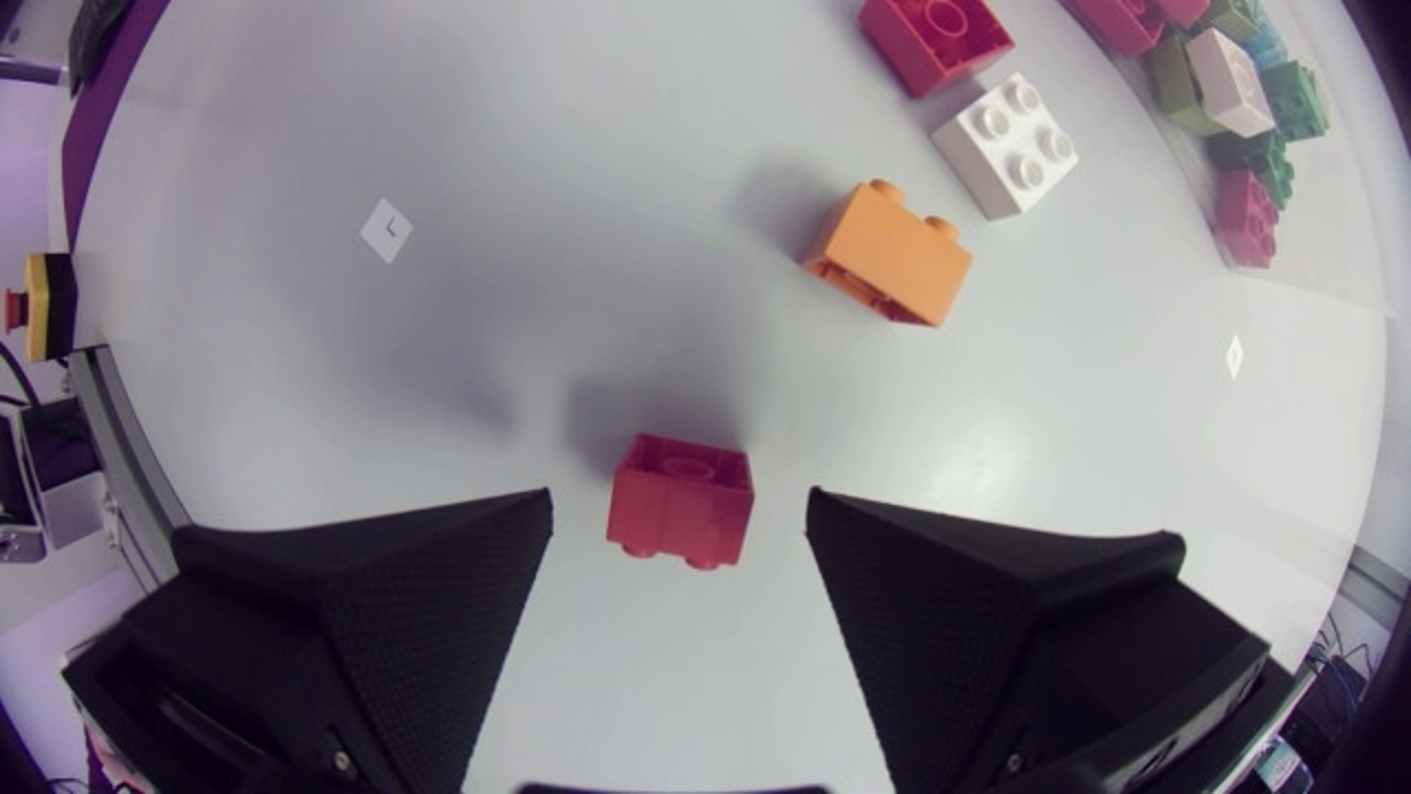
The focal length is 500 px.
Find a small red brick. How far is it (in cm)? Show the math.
Position in the image: (682, 497)
Opposite edges: (612, 489), (748, 516)
Apparent size = sqrt((748 - 612)**2 + (516 - 489)**2) = 139 px
Actual size ~ 3.1 cm
Distance = focal length * actual size / apparent size = 500 * 3.1 / 139 = 11.2 cm
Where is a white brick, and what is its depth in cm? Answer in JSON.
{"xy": [1004, 144], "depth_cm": 10.3}
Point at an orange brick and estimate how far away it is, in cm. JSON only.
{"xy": [896, 250], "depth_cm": 9.9}
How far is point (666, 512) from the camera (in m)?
0.109
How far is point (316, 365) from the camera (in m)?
0.145
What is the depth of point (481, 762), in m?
0.168
